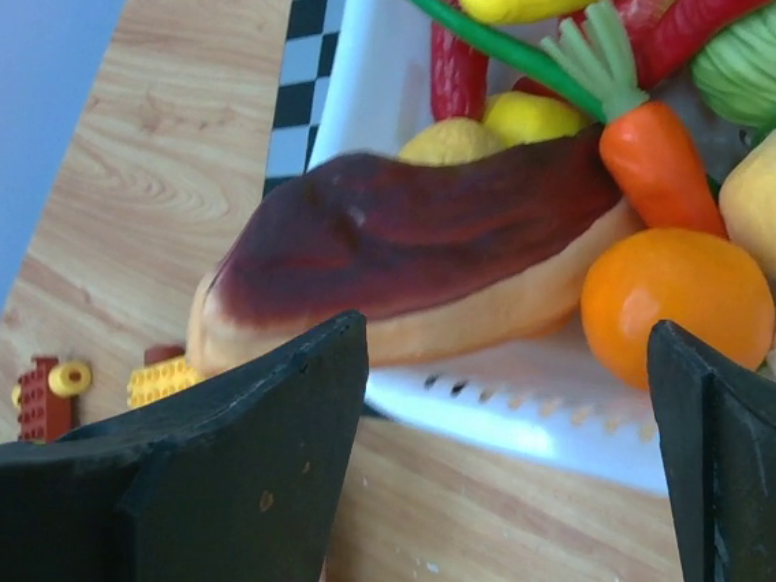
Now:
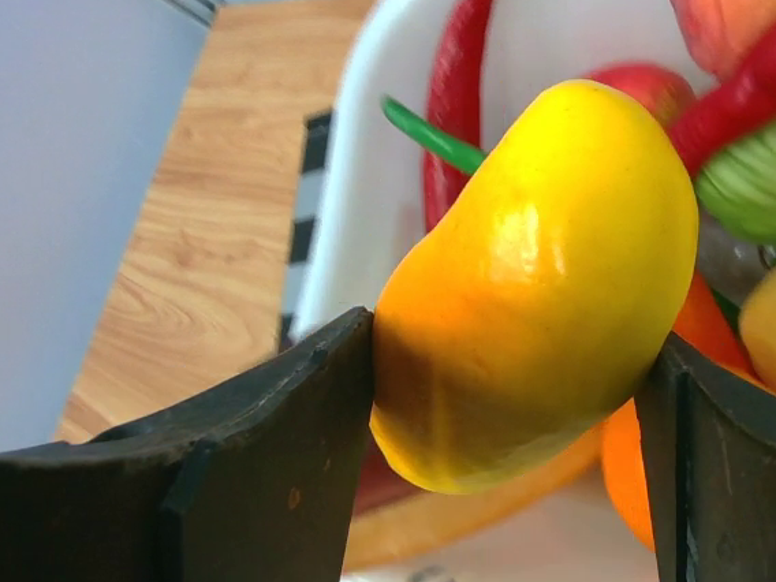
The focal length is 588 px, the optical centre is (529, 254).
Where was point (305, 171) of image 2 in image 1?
[289, 39]
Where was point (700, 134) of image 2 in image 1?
[707, 8]
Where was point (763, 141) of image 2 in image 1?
[764, 20]
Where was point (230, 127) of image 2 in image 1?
out of view
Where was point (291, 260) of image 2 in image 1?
[276, 127]
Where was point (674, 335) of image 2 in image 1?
on the gripper
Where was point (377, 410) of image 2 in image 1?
moved
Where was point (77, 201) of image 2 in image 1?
[25, 53]
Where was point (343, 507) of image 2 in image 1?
on the gripper
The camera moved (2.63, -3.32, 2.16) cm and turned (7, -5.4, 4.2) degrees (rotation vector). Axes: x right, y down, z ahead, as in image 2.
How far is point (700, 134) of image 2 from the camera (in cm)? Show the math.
Match in image 1: (707, 8)
Lens distortion: small
Without the rotation = (707, 8) rotated by (-7, 5.4, -4.2) degrees = (744, 68)
Shift in y = 68 - 134 = -66 px
Pixels from centre = 68 - 254 = -186 px
Depth = (focal length × move down - pixels from centre × move ahead) / shift = (588 × (-3.32) - (-186) × 2.16) / (-66) = (-1952.16 - (-401.76)) / (-66) = -1550.4 / (-66) = 23.5 cm
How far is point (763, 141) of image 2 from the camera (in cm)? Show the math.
Match in image 1: (764, 20)
Lens distortion: small
Without the rotation = (764, 20) rotated by (-7, 5.4, -4.2) degrees = (804, 74)
Shift in y = 74 - 141 = -67 px
Pixels from centre = 74 - 254 = -180 px
Depth = (focal length × move down - pixels from centre × move ahead) / shift = (588 × (-3.32) - (-180) × 2.16) / (-67) = (-1952.16 - (-388.8)) / (-67) = -1563.36 / (-67) = 23.3 cm
